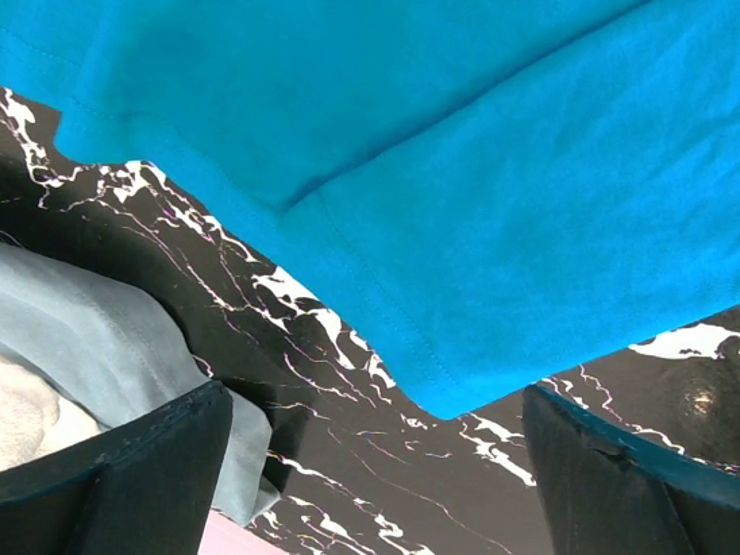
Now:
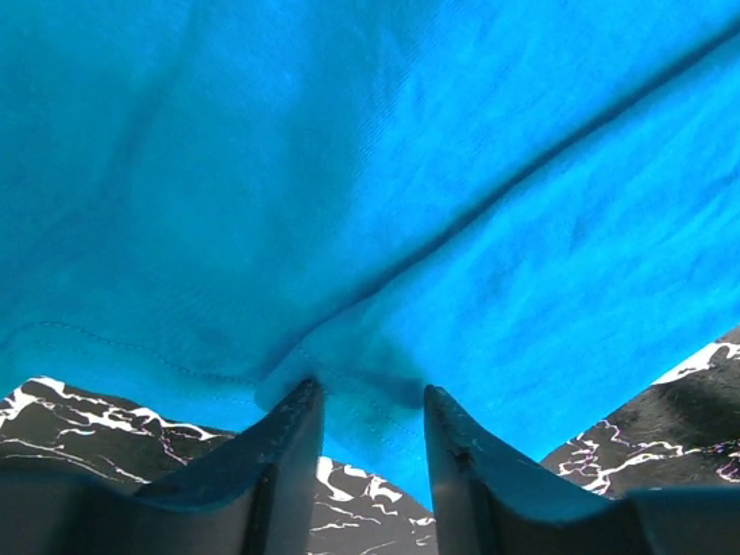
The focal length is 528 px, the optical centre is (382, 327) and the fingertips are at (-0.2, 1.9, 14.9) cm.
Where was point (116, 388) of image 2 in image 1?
[194, 189]
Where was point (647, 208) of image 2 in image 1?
[633, 133]
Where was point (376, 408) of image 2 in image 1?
[366, 269]
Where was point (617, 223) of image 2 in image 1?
[600, 142]
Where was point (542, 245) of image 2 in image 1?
[525, 146]
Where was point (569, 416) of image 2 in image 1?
[544, 346]
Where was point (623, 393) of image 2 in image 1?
[602, 341]
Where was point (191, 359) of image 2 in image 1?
[242, 178]
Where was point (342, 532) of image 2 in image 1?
[343, 402]
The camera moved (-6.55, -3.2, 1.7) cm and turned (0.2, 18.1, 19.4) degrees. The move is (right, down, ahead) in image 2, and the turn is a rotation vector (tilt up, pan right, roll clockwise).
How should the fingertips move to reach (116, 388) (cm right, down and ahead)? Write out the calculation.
Match in image 1: (194, 189)
Lens distortion: small
Corrected for the turn = (194, 189) rotated by (-0.2, -18.1, -19.4) degrees = (-69, 279)
Disparity in x = -69 − 116 = -185 px
Pixels from centre = -69 − 382 = -451 px
Depth = (focal length × move right − pixels from centre × move ahead) / disparity = (528 × (-6.55) − (-451) × 1.7) / (-185) = (-3458.4 − (-766.7)) / (-185) = -2691.7 / (-185) = 14.5 cm
Right of the camera = (x − centre x) × depth / focal length = (116 − 382) × 14.5 / 528 = -7.3 cm
Down from the camera = (y − centre y) × depth / focal length = (388 − 327) × 14.5 / 528 = 1.7 cm
Offset = (right, down, depth) − fingertips = (-7.3, 1.7, 14.5) − (-0.2, 1.9, 14.9) = (-7.1, -0.2, -0.4) cm
Between the fingers? no
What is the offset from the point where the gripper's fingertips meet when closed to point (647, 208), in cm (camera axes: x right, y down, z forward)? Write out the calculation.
Match in image 1: (633, 133)
Lens distortion: small
Corrected for the turn = (633, 133) rotated by (-0.2, -18.1, -19.4) degrees = (382, 109)
Disparity in x = 382 − 647 = -265 px
Pixels from centre = 382 − 382 = 0 px
Depth = (focal length × move right − pixels from centre × move ahead) / disparity = (528 × (-6.55) − 0 × 1.7) / (-265) = (-3458.4 − 0) / (-265) = -3458.4 / (-265) = 13.1 cm
Right of the camera = (x − centre x) × depth / focal length = (647 − 382) × 13.1 / 528 = 6.6 cm
Down from the camera = (y − centre y) × depth / focal length = (208 − 327) × 13.1 / 528 = -3.0 cm
Offset = (right, down, depth) − fingertips = (6.6, -3.0, 13.1) − (-0.2, 1.9, 14.9) = (6.8, -4.9, -1.8) cm
Between the fingers? no
